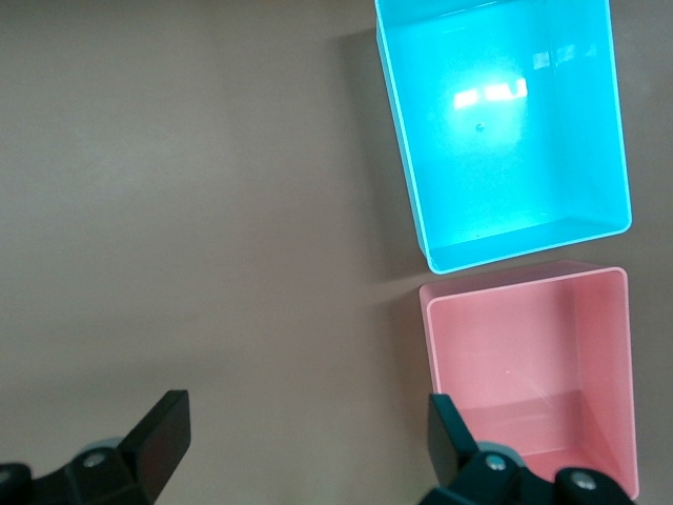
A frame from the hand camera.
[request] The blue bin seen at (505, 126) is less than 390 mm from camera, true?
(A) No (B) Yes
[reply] (A) No
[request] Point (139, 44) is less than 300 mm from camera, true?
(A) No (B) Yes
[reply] (A) No
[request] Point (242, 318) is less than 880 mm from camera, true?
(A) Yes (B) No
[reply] (A) Yes
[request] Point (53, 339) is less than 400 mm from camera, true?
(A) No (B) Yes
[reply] (A) No
